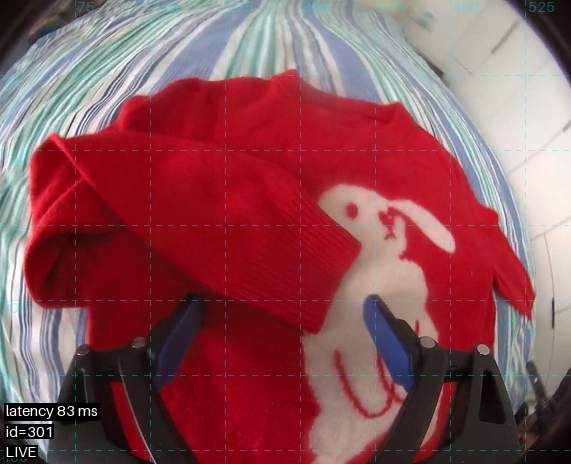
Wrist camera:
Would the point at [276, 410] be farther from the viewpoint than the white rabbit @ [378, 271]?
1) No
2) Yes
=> 1
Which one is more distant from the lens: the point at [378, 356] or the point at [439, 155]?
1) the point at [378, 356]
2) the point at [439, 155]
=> 2
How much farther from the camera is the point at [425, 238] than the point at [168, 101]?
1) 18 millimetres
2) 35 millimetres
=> 2
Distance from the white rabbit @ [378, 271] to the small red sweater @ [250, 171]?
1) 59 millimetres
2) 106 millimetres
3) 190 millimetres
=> 2
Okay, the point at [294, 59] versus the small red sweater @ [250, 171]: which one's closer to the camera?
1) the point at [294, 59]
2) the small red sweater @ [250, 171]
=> 2
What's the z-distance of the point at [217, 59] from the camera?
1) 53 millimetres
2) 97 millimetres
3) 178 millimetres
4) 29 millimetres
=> 3
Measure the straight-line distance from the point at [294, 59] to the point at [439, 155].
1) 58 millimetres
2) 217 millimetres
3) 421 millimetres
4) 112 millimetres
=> 2
